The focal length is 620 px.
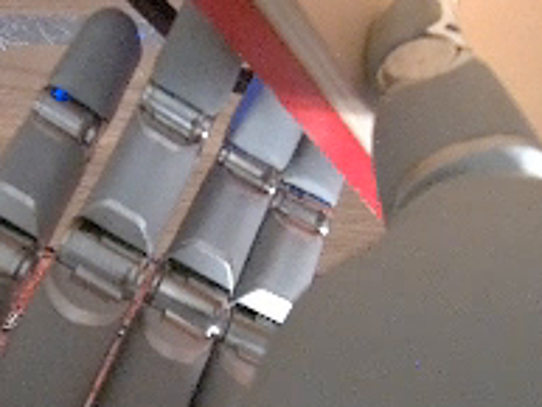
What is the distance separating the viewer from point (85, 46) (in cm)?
12.5

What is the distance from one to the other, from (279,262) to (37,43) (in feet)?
0.679

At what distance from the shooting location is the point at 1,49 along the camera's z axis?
29.2 cm

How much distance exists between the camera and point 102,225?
0.102 meters

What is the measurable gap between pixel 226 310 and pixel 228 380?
13mm

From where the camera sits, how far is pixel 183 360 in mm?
110

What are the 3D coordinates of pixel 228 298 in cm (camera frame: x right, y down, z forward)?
(-0.9, 1.8, 12.1)

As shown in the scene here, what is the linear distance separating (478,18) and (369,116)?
0.085 meters

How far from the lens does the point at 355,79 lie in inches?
4.42

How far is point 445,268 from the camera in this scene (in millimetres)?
58

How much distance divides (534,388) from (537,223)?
0.058 ft

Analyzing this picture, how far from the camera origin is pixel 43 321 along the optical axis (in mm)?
93

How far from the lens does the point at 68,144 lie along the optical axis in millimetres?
113

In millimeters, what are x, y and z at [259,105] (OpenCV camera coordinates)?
(-3, -18, 134)

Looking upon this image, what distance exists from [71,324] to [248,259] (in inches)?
1.68

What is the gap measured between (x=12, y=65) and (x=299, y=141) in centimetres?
21.9

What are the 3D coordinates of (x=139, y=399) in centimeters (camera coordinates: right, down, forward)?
(-2.3, 3.2, 10.3)

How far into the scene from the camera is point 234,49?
0.111 m
